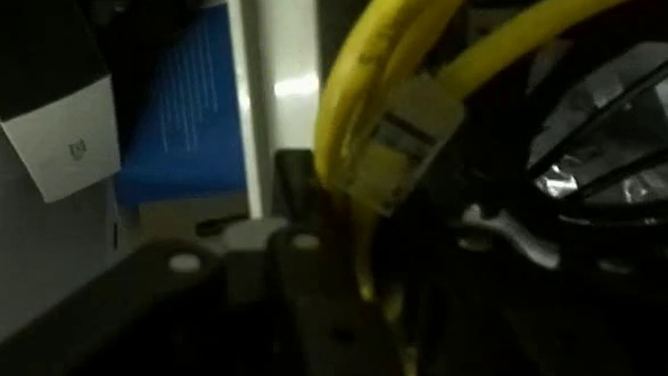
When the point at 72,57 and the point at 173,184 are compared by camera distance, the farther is the point at 173,184.
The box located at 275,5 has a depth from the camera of 19.3 centimeters.
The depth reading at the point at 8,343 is 9.6 centimeters.
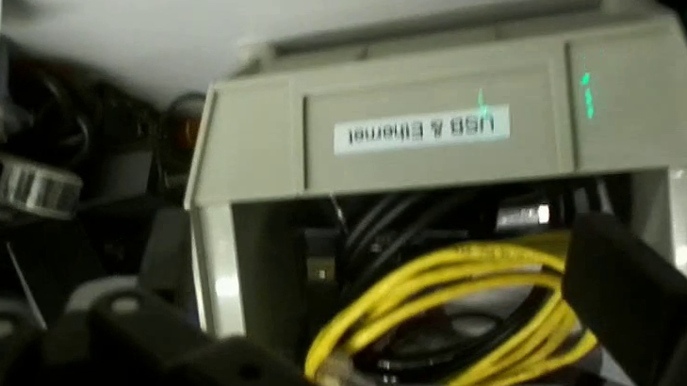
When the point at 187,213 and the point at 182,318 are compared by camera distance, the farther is the point at 187,213.
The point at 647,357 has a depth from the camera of 13.8 centimeters.
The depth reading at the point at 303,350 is 37.4 centimeters.
